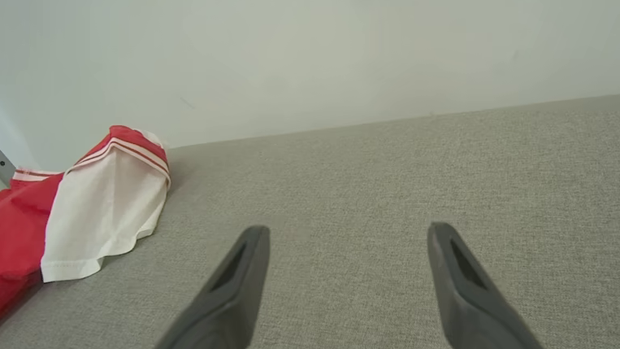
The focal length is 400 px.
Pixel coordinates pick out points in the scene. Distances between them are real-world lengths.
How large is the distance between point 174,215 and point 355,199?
188mm

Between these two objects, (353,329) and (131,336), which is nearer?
(353,329)

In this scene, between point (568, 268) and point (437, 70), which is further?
point (437, 70)

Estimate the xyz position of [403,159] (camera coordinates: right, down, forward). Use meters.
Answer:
(0.082, -0.012, 0.341)

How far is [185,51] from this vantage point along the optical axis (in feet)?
2.296

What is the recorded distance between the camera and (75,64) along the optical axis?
2.726 feet

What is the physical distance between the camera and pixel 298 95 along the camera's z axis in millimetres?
653

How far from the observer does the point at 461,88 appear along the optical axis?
532 millimetres

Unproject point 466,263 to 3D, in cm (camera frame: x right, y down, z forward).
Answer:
(3.7, 2.1, 8.9)

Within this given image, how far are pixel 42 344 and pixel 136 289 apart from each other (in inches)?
3.15

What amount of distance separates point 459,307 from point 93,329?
0.305 metres

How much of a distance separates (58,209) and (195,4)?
0.398 meters

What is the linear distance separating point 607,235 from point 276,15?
20.42 inches

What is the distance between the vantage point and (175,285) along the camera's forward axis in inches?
12.03

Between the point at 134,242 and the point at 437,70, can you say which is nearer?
the point at 134,242

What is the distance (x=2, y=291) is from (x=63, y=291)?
4.9cm

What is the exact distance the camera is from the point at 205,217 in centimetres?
37.3

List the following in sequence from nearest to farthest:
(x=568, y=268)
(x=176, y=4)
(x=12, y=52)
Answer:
(x=568, y=268) < (x=176, y=4) < (x=12, y=52)

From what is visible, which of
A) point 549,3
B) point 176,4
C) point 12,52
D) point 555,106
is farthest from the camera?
point 12,52

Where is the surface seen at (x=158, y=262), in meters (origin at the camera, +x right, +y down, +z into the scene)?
(-0.123, 0.072, 0.341)

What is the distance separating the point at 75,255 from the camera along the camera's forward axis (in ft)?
1.209

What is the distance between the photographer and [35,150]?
105.9cm

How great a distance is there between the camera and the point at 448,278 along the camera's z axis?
85 millimetres
